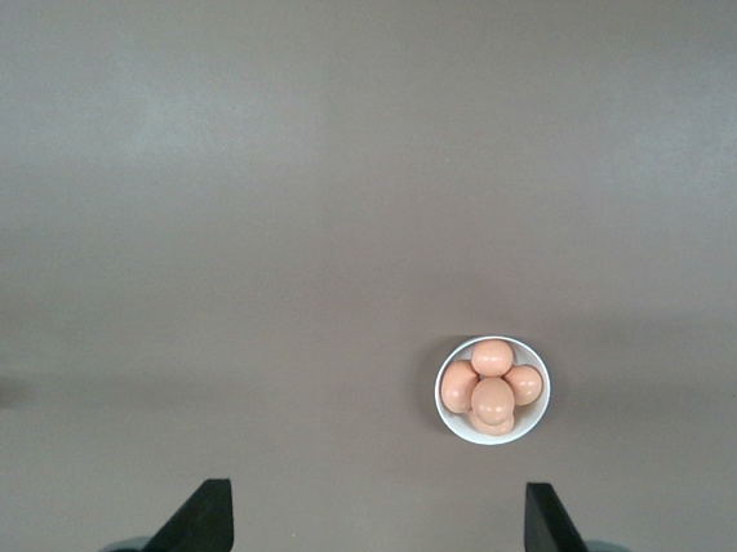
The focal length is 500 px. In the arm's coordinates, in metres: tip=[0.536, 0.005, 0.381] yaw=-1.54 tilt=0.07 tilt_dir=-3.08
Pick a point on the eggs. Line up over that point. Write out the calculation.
Eggs: at (492, 396)
Where the gripper would land: (401, 299)
Error right in the image ≈ 0.087 m
Error up in the image ≈ -0.085 m
Image right, in the arm's axes = (cos(yaw), sin(yaw)) = (cos(-1.54), sin(-1.54)) = (0.031, -1.000)
Image up, in the arm's axes = (-sin(yaw), cos(yaw)) = (1.000, 0.031)
Move = error right × image right + error up × image up = 0.087 × (0.031, -1.000) + (-0.085) × (1.000, 0.031) = (-0.082, -0.090) m
Target = tip + move = (0.536, 0.005) + (-0.082, -0.090) = (0.454, -0.085) m
Length of the move = √((-0.082)² + (-0.090)²) = 0.122 m
Lined up to begin with (within 0.02 m)? 0.122 ≥ 0.02, so no
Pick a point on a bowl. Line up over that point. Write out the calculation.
Bowl: at (457, 422)
Where the gripper would land: (401, 299)
Error right in the image ≈ 0.057 m
Error up in the image ≈ -0.127 m
Image right, in the arm's axes = (cos(yaw), sin(yaw)) = (cos(-1.54), sin(-1.54)) = (0.031, -1.000)
Image up, in the arm's axes = (-sin(yaw), cos(yaw)) = (1.000, 0.031)
Move = error right × image right + error up × image up = 0.057 × (0.031, -1.000) + (-0.127) × (1.000, 0.031) = (-0.125, -0.061) m
Target = tip + move = (0.536, 0.005) + (-0.125, -0.061) = (0.411, -0.056) m
Length of the move = √((-0.125)² + (-0.061)²) = 0.139 m
Lined up to begin with (within 0.02 m)? 0.139 ≥ 0.02, so no
